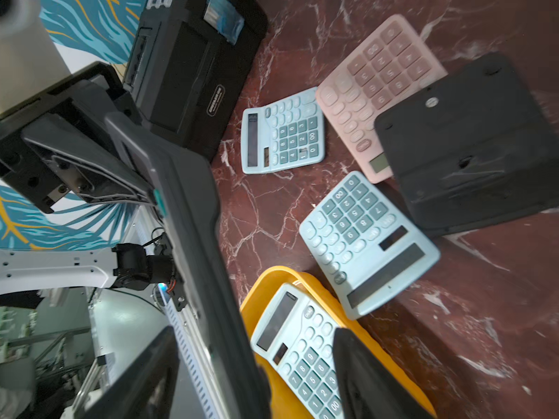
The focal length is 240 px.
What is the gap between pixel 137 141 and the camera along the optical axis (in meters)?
0.097

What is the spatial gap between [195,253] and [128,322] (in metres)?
0.799

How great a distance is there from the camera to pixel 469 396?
0.256 metres

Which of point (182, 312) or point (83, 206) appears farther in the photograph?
point (83, 206)

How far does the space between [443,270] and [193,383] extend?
1.622 ft

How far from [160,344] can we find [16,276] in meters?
0.443

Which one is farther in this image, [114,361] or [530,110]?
[114,361]

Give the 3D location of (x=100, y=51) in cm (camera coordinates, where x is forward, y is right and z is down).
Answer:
(48.4, -40.5, -33.5)

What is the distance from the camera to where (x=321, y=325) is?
318 millimetres

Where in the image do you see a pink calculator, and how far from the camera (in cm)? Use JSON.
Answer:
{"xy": [377, 84], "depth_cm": 29.7}

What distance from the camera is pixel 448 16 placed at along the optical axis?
307mm

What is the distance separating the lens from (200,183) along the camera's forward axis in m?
0.100

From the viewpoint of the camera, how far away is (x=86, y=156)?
124 mm

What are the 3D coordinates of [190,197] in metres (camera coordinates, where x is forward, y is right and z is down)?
(0.094, -0.037, -0.005)

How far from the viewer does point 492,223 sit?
25.6cm

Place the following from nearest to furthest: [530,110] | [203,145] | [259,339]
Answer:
[530,110], [259,339], [203,145]

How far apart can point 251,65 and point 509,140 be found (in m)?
0.445

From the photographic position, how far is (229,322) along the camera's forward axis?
3.12 inches
